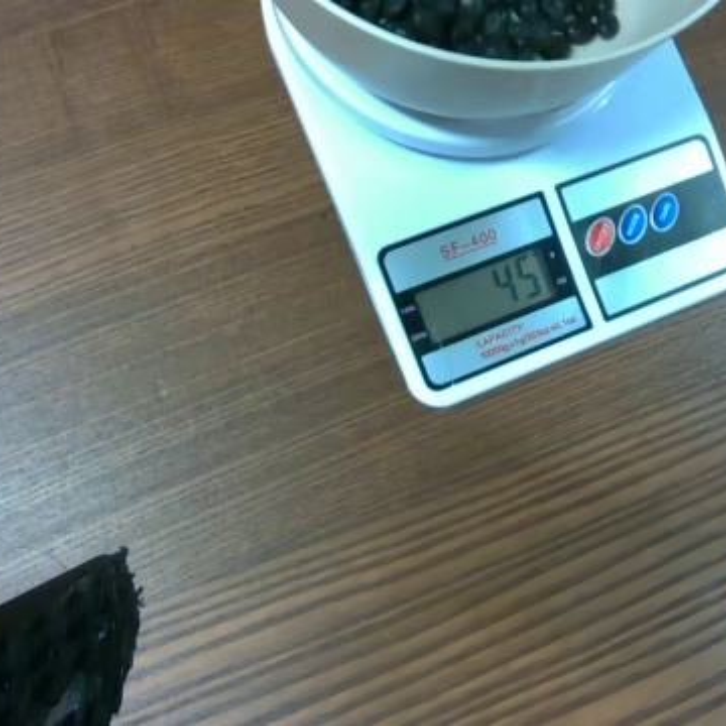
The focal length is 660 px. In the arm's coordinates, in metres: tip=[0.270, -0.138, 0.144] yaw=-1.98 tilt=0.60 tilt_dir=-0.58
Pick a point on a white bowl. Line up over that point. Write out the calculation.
White bowl: at (450, 83)
Spot straight below the gripper: (404, 509)
Offset right in the picture ≈ 0.006 m
Offset up in the picture ≈ 0.119 m
Picture right, in the arm's axes = (cos(yaw), sin(yaw)) = (cos(-1.98), sin(-1.98)) = (-0.398, -0.917)
Picture up, in the arm's axes = (-sin(yaw), cos(yaw)) = (0.917, -0.398)
Move = offset right × picture right + offset up × picture up = 0.006 × (-0.398, -0.917) + 0.119 × (0.917, -0.398) = (0.107, -0.053) m
Target = tip + move = (0.270, -0.138) + (0.107, -0.053) = (0.377, -0.191) m
Length of the move = √(0.107² + (-0.053)²) = 0.119 m
Already lined up (within 0.02 m)? 0.119 ≥ 0.02, so no
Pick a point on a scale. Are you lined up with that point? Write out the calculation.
Scale: at (549, 228)
Spot straight below the gripper: (404, 509)
Offset right in the picture ≈ 0.051 m
Offset up in the picture ≈ 0.105 m
Picture right, in the arm's axes = (cos(yaw), sin(yaw)) = (cos(-1.98), sin(-1.98)) = (-0.398, -0.917)
Picture up, in the arm's axes = (-sin(yaw), cos(yaw)) = (0.917, -0.398)
Move = offset right × picture right + offset up × picture up = 0.051 × (-0.398, -0.917) + 0.105 × (0.917, -0.398) = (0.076, -0.089) m
Target = tip + move = (0.270, -0.138) + (0.076, -0.089) = (0.346, -0.227) m
Length of the move = √(0.076² + (-0.089)²) = 0.117 m
Lined up (within 0.02 m)? 0.117 ≥ 0.02, so no
